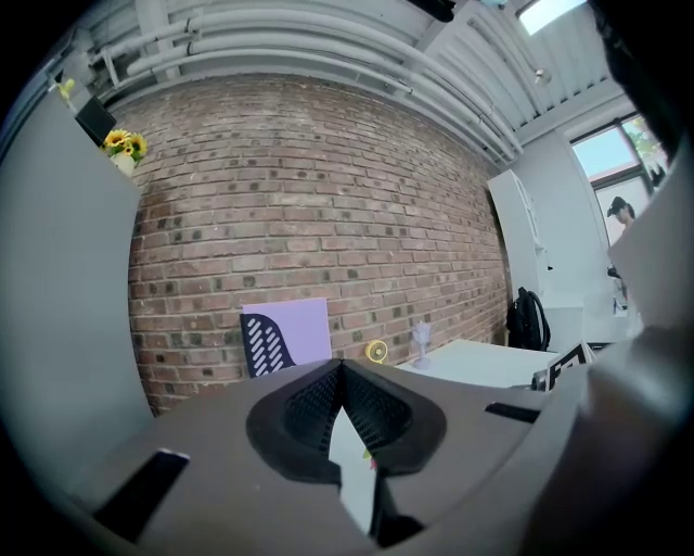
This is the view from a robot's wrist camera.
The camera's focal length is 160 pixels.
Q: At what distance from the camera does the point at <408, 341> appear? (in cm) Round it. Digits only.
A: 68
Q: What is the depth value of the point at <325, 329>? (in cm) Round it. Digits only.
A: 49
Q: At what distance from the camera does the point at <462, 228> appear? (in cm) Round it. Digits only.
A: 94
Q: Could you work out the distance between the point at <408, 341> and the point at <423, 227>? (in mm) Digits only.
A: 575
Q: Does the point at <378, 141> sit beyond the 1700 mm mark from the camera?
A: no
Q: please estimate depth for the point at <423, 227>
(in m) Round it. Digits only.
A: 0.79
